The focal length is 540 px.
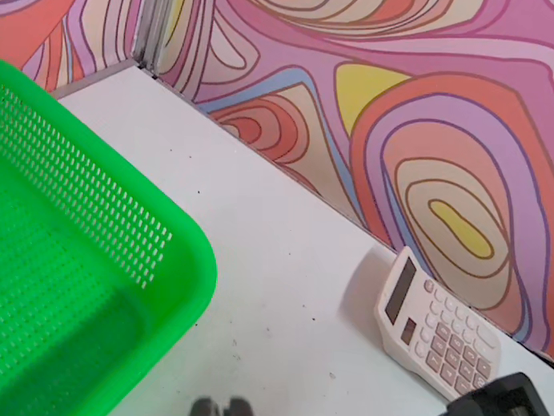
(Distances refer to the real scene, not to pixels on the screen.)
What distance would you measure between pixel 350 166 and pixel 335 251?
139 millimetres

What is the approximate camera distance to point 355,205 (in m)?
0.80

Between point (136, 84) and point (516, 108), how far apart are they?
0.49 meters

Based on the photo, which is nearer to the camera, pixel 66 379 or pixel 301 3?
pixel 66 379

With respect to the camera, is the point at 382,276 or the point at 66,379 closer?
the point at 66,379

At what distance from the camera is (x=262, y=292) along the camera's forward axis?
594 mm

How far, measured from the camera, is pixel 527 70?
60.5 cm

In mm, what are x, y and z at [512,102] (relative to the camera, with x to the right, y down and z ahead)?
(260, -115, 628)

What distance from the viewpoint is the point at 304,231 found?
2.242ft

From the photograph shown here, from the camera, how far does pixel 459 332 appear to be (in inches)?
25.28

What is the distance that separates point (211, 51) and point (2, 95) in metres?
0.34

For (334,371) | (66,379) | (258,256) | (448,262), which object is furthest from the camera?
(448,262)

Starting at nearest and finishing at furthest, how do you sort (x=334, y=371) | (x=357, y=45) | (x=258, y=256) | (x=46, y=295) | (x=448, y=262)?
1. (x=46, y=295)
2. (x=334, y=371)
3. (x=258, y=256)
4. (x=357, y=45)
5. (x=448, y=262)

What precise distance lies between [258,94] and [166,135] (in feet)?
0.53

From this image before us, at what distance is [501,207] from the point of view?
2.274 feet

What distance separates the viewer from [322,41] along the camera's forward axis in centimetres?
70.0

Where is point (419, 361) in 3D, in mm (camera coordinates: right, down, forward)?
(138, 138, 586)

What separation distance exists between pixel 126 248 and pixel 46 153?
0.12m

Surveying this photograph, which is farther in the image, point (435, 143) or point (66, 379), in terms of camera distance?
point (435, 143)

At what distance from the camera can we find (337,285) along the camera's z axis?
64.5cm

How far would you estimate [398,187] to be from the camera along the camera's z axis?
0.75 metres

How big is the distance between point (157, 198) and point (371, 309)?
0.937 ft

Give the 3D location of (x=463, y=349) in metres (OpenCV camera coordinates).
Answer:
(0.194, 0.135, 0.630)
